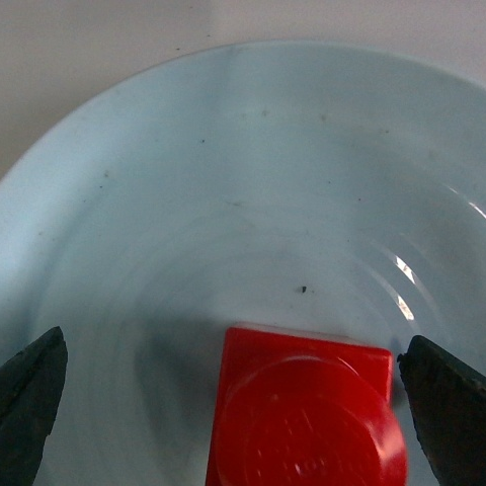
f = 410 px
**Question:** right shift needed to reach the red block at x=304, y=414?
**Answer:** Yes

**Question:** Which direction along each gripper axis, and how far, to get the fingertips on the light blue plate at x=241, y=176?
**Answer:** Right: 3mm / up: 31mm / forward: 34mm

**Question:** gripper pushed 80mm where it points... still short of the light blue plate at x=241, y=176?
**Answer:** No

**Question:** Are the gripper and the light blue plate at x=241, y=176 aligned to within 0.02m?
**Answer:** No

